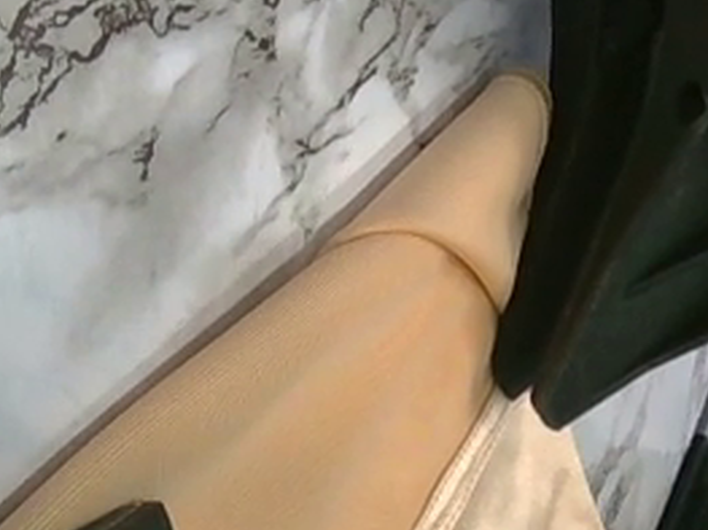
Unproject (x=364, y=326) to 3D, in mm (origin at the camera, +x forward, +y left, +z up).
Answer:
(199, -2, -12)

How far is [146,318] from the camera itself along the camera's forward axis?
0.513ft

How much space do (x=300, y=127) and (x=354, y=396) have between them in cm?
4.9

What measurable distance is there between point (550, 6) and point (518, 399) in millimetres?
97

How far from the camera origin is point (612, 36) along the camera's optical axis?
0.795ft

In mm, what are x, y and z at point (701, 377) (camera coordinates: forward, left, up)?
(533, -181, -58)

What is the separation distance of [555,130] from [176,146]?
121 millimetres

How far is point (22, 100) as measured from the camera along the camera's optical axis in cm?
13.5

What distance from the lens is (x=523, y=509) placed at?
275 millimetres

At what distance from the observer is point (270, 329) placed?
0.176 meters

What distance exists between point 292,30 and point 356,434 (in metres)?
0.073

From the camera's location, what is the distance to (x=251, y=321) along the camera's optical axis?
0.572ft

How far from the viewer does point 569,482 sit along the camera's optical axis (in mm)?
298

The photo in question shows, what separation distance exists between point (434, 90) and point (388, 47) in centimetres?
2.3

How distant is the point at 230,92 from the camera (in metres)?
0.171

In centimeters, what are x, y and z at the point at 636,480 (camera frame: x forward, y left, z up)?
(42.5, -11.8, -8.9)

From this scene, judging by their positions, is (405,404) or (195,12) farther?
(405,404)

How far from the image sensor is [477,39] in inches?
10.01

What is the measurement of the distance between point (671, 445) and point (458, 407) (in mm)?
275
